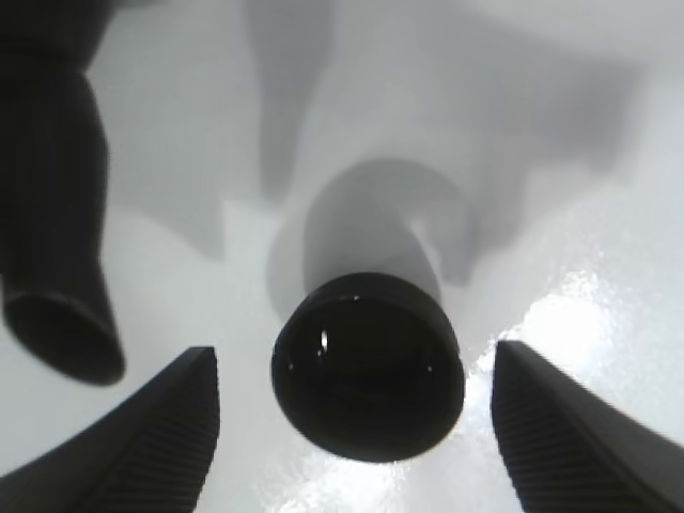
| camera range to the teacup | 17.3 cm. |
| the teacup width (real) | 5.2 cm. |
